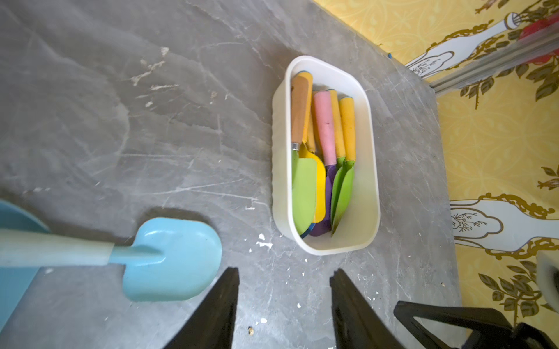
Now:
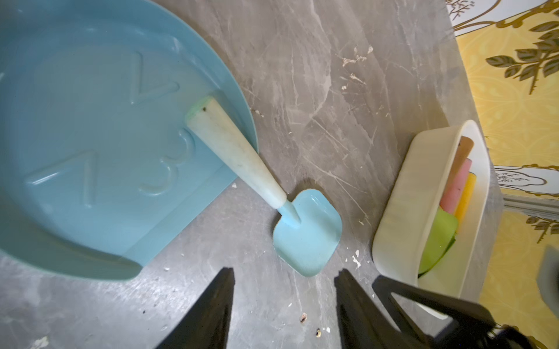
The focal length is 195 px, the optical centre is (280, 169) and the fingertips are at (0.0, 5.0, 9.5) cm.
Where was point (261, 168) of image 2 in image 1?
[45, 245]
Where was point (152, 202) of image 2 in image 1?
out of view
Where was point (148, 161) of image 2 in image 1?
out of view
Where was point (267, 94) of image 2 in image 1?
[41, 165]
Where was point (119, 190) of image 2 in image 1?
out of view
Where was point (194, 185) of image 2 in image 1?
out of view
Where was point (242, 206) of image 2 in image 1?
[72, 281]
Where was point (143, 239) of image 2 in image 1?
out of view
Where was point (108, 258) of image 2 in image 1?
out of view
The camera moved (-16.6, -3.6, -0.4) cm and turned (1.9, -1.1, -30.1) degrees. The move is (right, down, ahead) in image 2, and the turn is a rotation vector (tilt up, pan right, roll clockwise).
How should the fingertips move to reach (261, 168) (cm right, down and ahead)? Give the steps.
Match in image 1: (45, 245)
Lens distortion: small
Without the rotation = (45, 245) rotated by (-1.9, 1.1, 30.1) degrees = (45, 125)
Shift in x = 45 − 261 = -216 px
Pixels from centre = 45 − 280 = -235 px
Depth = (focal length × move right − pixels from centre × move ahead) ÷ shift = (195 × (-16.6) − (-235) × (-0.4)) ÷ (-216) = (-3237 − 94) ÷ (-216) = -3331 ÷ (-216) = 15.4 cm
Right of the camera = (x − centre x) × depth ÷ focal length = (261 − 280) × 15.4 ÷ 195 = -1.5 cm
Down from the camera = (y − centre y) × depth ÷ focal length = (168 − 169) × 15.4 ÷ 195 = -0.1 cm
From the fingertips = (right, down, depth) − fingertips = (-1.5, -0.1, 15.4) − (0.0, 5.0, 9.5) = (-1.5, -5.1, 5.9) cm
Would closing now pinch that exact spot? no
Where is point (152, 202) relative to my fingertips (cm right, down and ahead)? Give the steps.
Match in image 1: out of view, so can't triangulate
Depth ≈ 13.4 cm
Right of the camera = (x − centre x) × depth ÷ focal length = (152 − 280) × 13.4 ÷ 195 = -8.8 cm
Down from the camera = (y − centre y) × depth ÷ focal length = (202 − 169) × 13.4 ÷ 195 = 2.3 cm
From the fingertips = (right, down, depth) − fingertips = (-8.8, 2.3, 13.4) − (0.0, 5.0, 9.5) = (-8.8, -2.7, 3.9) cm
Would closing now pinch that exact spot? no
